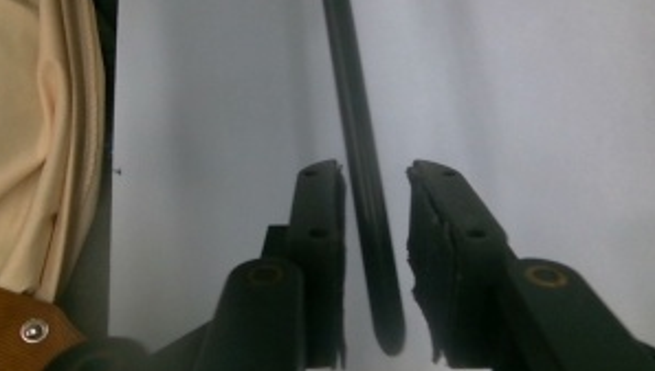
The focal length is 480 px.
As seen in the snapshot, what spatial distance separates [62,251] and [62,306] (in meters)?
0.03

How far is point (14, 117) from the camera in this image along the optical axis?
0.20m

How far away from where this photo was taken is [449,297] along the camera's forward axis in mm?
77

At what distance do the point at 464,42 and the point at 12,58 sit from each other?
0.625 feet

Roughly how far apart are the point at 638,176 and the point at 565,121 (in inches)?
1.10

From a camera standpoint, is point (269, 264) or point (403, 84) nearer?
point (269, 264)

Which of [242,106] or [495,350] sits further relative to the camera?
[242,106]

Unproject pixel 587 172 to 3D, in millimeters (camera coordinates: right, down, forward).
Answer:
(82, -4, 149)

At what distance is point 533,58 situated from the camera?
152 millimetres

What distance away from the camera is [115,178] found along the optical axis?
0.16m

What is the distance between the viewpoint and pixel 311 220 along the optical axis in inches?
3.28

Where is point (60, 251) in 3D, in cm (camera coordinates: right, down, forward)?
(-11.7, 2.9, 21.1)

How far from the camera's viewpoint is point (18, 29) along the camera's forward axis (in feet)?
0.69

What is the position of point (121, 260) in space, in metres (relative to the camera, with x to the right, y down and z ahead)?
(-0.069, 0.025, 0.162)

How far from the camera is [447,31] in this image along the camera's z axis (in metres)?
0.15

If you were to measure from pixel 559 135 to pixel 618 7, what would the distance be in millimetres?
46

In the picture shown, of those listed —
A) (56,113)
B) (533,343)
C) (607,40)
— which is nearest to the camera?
(533,343)

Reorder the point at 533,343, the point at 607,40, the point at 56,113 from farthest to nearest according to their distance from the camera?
the point at 56,113 > the point at 607,40 > the point at 533,343

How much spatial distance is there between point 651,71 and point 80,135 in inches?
8.93

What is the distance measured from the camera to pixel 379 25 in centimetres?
15.7

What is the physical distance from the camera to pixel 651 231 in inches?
5.78

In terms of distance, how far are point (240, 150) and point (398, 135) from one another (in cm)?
5.3

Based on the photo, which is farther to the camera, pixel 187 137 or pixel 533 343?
pixel 187 137
